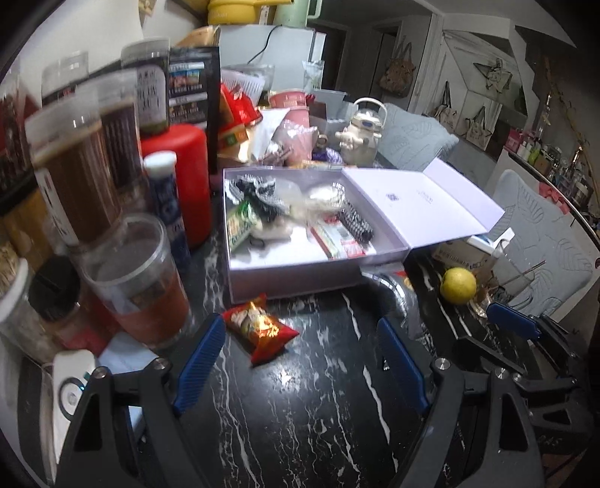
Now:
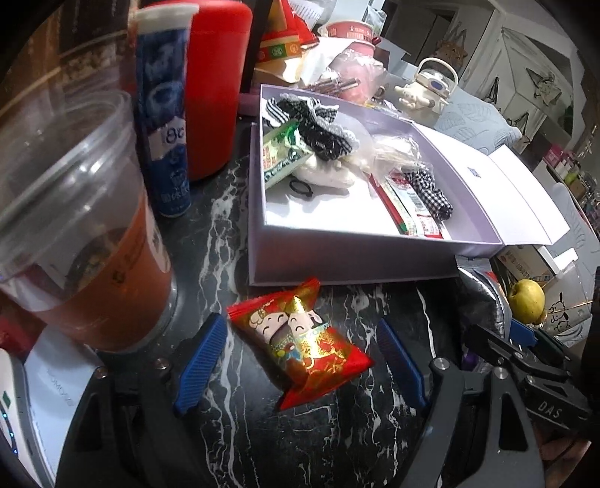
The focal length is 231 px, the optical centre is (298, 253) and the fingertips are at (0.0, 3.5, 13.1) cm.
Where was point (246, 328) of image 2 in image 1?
[230, 323]
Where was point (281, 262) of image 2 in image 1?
[247, 289]
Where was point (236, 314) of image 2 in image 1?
[225, 317]
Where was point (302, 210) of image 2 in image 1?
[259, 257]
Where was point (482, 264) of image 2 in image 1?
[392, 267]
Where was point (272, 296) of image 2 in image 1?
[242, 306]
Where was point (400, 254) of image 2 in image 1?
[323, 272]
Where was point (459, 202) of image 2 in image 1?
[377, 225]
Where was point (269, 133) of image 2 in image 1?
[232, 209]
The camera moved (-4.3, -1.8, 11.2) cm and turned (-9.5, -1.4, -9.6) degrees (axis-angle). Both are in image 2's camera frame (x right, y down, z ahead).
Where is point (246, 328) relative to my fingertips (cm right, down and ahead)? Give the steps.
In image 1: (230, 323)
Lens distortion: small
Corrected for the turn = (230, 323) rotated by (9.5, 1.4, 9.6) degrees = (231, 271)
Shift in y = 271 − 328 = -57 px
Pixels from centre = 271 − 253 = 18 px
Depth = (focal length × move down − pixels from centre × move ahead) / shift = (231 × (-1.8) − 18 × 11.2) / (-57) = (-415.8 − 201.6) / (-57) = -617.4 / (-57) = 10.8 cm
Right of the camera ≈ -2.6 cm
Down from the camera ≈ 3.7 cm
From the fingertips = (right, down, depth) − fingertips = (-2.6, 3.7, 10.8) − (0.0, 3.5, 13.1) = (-2.6, 0.2, -2.3) cm
Between the fingers? maybe
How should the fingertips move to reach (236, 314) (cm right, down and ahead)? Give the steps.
In image 1: (225, 317)
Lens distortion: small
Corrected for the turn = (225, 317) rotated by (9.5, 1.4, 9.6) degrees = (227, 265)
Shift in y = 265 − 314 = -49 px
Pixels from centre = 265 − 253 = 12 px
Depth = (focal length × move down − pixels from centre × move ahead) / shift = (231 × (-1.8) − 12 × 11.2) / (-49) = (-415.8 − 134.4) / (-49) = -550.2 / (-49) = 11.2 cm
Right of the camera ≈ -3.2 cm
Down from the camera ≈ 3.1 cm
From the fingertips = (right, down, depth) − fingertips = (-3.2, 3.1, 11.2) − (0.0, 3.5, 13.1) = (-3.2, -0.4, -1.9) cm
Between the fingers? maybe
